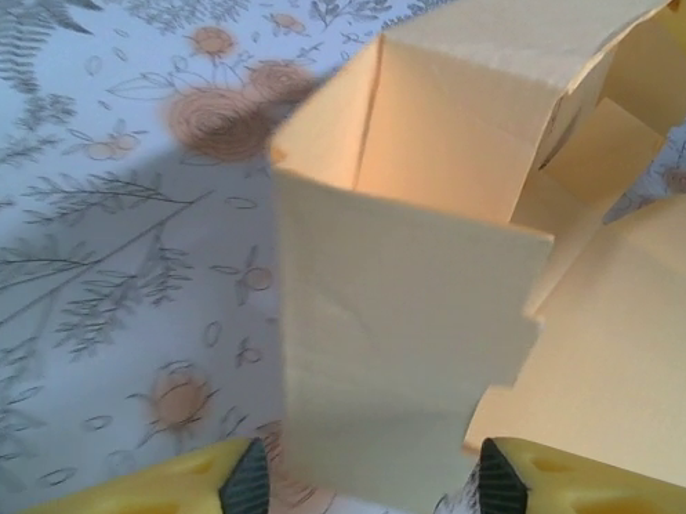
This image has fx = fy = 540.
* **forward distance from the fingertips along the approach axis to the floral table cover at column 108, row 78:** 16.1cm
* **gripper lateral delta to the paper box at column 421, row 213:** 0.6cm right
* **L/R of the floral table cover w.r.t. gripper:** left
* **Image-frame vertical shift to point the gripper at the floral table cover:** up
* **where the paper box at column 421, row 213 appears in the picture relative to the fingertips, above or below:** above
